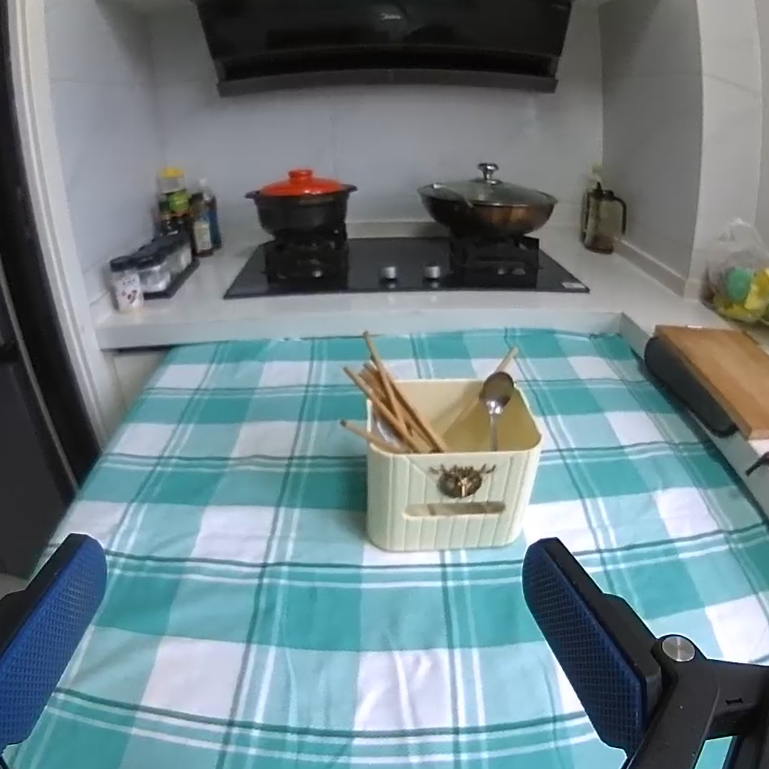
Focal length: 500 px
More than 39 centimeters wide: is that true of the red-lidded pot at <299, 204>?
no

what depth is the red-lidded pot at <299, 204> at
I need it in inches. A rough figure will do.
39

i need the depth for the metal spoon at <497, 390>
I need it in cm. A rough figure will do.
49

